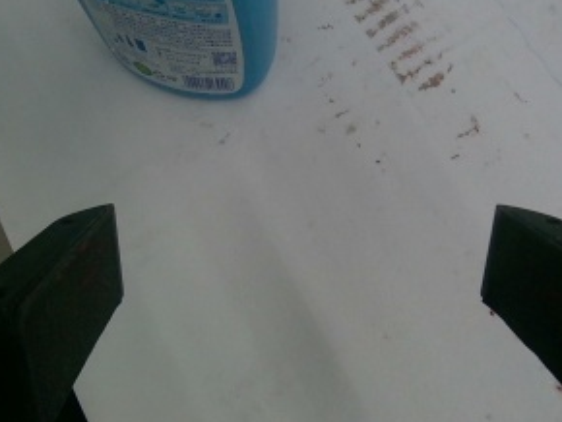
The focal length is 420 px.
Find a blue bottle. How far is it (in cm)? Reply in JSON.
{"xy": [185, 20], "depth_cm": 17.3}
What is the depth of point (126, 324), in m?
0.203
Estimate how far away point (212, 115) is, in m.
0.227
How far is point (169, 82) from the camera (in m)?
0.218
